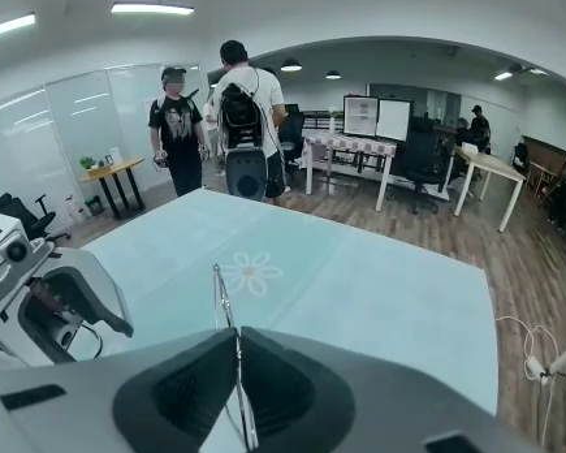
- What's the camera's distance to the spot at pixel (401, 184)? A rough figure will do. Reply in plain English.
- From the viewpoint of this photo, the spot at pixel (401, 184) is 257 centimeters away.
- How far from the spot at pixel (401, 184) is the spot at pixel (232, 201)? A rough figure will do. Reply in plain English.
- The direct distance between the spot at pixel (232, 201) and the spot at pixel (401, 184) works out to 258 centimeters.
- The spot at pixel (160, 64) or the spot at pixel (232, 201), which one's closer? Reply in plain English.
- Of the two, the spot at pixel (232, 201) and the spot at pixel (160, 64), the one nearest the camera is the spot at pixel (232, 201).
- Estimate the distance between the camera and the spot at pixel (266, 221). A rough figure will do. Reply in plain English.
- The depth of the spot at pixel (266, 221) is 66 centimeters.
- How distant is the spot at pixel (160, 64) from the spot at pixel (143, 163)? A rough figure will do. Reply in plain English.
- Straight-line distance, the spot at pixel (143, 163) to the spot at pixel (160, 64): 196 centimeters.
